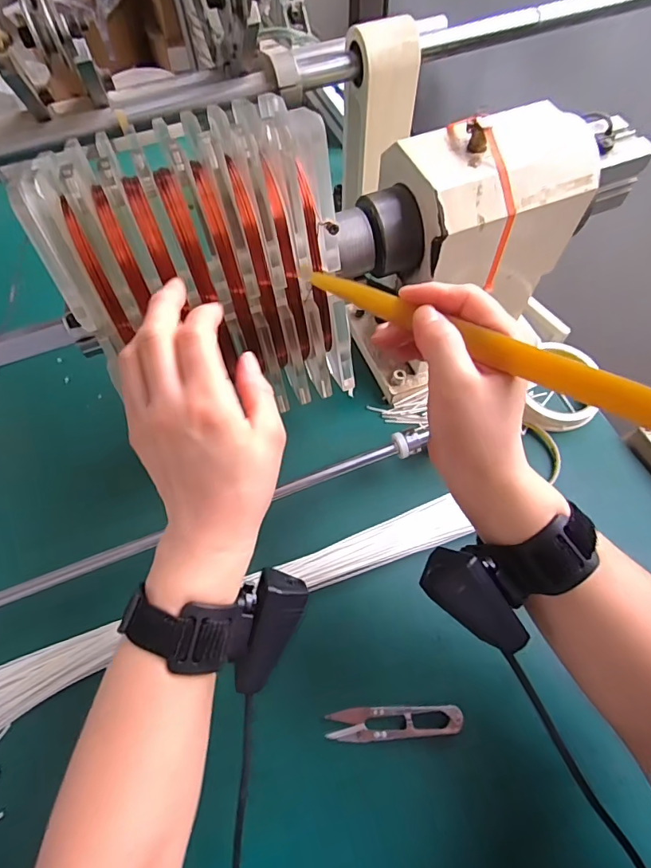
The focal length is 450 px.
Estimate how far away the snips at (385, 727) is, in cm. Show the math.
Edge pixels: (326, 720), (463, 715)
Actual size ~ 10.5 cm
Apparent size = sqrt((463 - 326)**2 + (720 - 715)**2) = 137 px
Distance = focal length * actual size / apparent size = 450 * 10.5 / 137 = 34.5 cm
